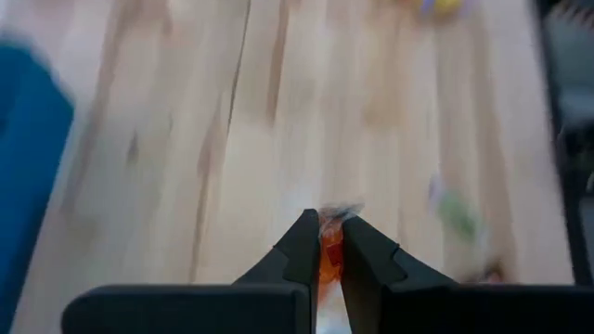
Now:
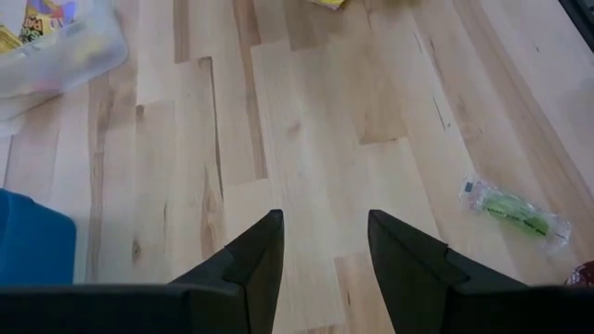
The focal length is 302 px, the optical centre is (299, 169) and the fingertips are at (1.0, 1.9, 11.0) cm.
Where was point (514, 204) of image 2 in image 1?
[458, 210]
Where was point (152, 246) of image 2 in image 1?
[149, 153]
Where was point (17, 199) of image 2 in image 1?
[36, 72]
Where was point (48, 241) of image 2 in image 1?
[51, 119]
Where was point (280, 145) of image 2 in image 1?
[295, 96]
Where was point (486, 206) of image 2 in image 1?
[439, 208]
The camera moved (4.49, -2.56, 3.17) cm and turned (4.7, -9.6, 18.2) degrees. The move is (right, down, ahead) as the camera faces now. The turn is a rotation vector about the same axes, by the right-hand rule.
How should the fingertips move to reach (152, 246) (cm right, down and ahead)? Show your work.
Match in image 1: (149, 153)
Lens distortion: small
Without the rotation = (149, 153) rotated by (-4.7, 9.6, -18.2) degrees = (213, 215)
Shift in x = 213 - 152 = 61 px
Pixels from centre = 213 - 299 = -86 px
Depth = (focal length * move right - pixels from centre * move ahead) / shift = (302 * 4.49 - (-86) * 3.17) / 61 = (1355.98 - (-272.62)) / 61 = 1628.6 / 61 = 26.7 cm
Right of the camera = (x - centre x) * depth / focal length = (152 - 299) * 26.7 / 302 = -13.0 cm
Down from the camera = (y - centre y) * depth / focal length = (246 - 169) * 26.7 / 302 = 6.8 cm
From the fingertips = (right, down, depth) - fingertips = (-13.0, 6.8, 26.7) - (1.0, 1.9, 11.0) = (-14.0, 4.9, 15.7) cm
Would closing now pinch that exact spot? no
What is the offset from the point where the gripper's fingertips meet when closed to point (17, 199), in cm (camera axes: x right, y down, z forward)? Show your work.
Match in image 1: (36, 72)
Lens distortion: small
Without the rotation = (36, 72) rotated by (-4.7, 9.6, -18.2) degrees = (105, 176)
Shift in x = 105 - 17 = 88 px
Pixels from centre = 105 - 299 = -194 px
Depth = (focal length * move right - pixels from centre * move ahead) / shift = (302 * 4.49 - (-194) * 3.17) / 88 = (1355.98 - (-614.98)) / 88 = 1970.96 / 88 = 22.4 cm
Right of the camera ≈ -21.3 cm
Down from the camera ≈ 2.3 cm
From the fingertips = (right, down, depth) - fingertips = (-21.3, 2.3, 22.4) - (1.0, 1.9, 11.0) = (-22.3, 0.4, 11.4) cm
Would closing now pinch that exact spot? no
